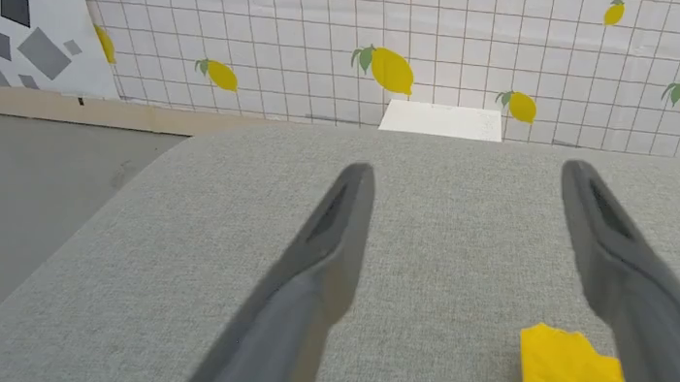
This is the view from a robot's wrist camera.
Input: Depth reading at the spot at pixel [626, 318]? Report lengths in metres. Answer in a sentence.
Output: It's roughly 0.077 m from the lens.
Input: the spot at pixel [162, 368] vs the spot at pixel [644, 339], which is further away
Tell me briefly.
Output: Farther: the spot at pixel [162, 368]
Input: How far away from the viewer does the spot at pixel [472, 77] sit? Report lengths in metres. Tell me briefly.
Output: About 0.860 m from the camera.
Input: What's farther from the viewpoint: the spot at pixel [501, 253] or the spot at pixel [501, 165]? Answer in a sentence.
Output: My answer is the spot at pixel [501, 165].
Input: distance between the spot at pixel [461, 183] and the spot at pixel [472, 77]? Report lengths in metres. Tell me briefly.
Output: roughly 0.575 m
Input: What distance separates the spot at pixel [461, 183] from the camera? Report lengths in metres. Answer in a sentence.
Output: It's roughly 0.348 m from the lens.
